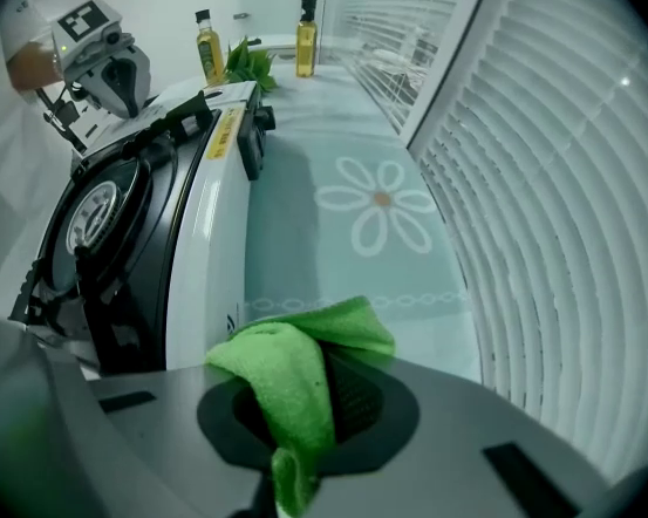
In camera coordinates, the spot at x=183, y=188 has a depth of 8.6 centimeters.
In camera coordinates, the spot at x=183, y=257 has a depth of 7.6 centimeters.
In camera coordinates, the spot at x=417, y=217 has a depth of 21.1 centimeters.
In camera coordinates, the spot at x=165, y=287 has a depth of 6.8 centimeters.
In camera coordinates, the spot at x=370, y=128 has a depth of 26.9 centimeters.
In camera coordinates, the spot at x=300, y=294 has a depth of 15.8 centimeters.
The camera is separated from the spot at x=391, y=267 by 18.1 centimeters.
